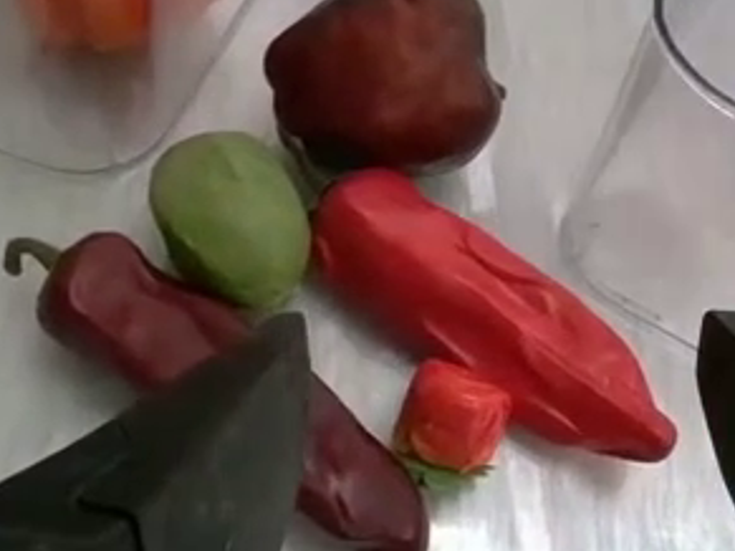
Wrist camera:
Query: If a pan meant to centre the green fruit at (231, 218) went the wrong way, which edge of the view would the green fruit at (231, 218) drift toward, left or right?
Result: Left
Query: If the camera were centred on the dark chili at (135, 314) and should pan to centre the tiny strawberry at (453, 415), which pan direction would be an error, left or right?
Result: Left
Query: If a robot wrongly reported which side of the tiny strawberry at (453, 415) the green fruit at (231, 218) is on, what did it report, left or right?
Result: Right
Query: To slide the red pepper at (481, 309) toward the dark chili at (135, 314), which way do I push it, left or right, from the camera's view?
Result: Left
